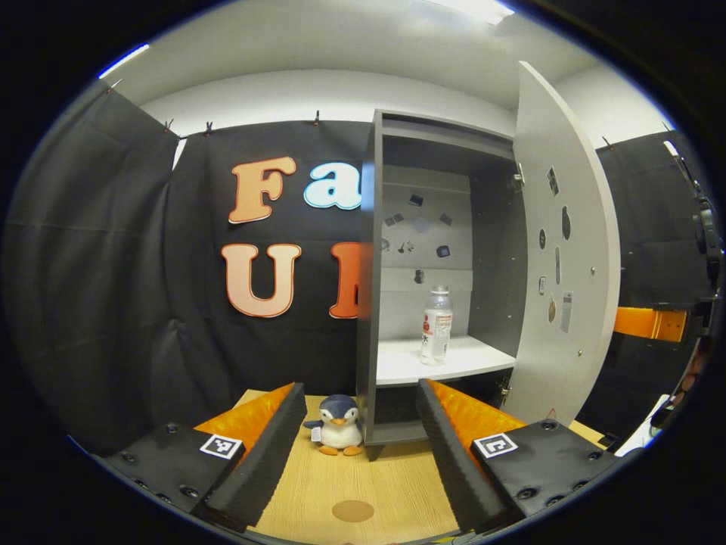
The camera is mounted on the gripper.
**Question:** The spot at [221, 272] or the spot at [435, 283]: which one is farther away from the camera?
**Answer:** the spot at [221, 272]

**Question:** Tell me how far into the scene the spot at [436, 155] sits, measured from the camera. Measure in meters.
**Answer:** 0.560 m

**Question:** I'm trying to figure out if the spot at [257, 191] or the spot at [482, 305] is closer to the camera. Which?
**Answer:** the spot at [482, 305]

